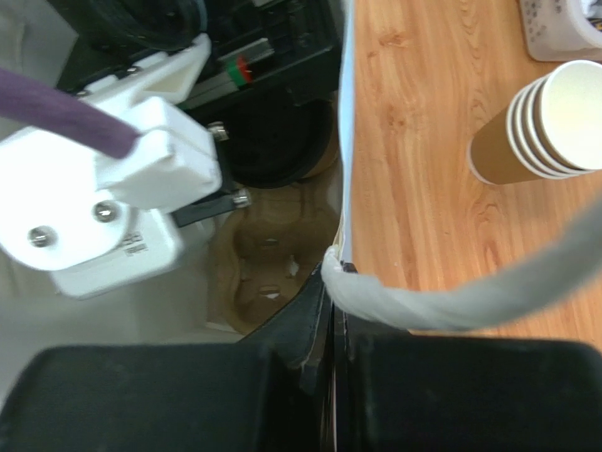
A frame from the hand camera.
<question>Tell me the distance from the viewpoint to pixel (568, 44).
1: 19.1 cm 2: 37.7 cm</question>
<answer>2</answer>
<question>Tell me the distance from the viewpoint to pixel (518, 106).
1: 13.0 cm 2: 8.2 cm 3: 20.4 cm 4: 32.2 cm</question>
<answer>4</answer>
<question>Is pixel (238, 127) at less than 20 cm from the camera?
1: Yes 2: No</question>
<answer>2</answer>
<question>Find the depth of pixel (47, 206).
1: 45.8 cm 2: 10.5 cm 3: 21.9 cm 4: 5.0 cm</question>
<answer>2</answer>
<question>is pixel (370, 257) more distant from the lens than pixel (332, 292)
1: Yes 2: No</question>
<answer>1</answer>
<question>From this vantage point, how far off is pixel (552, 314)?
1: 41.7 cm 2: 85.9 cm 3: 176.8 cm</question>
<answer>1</answer>
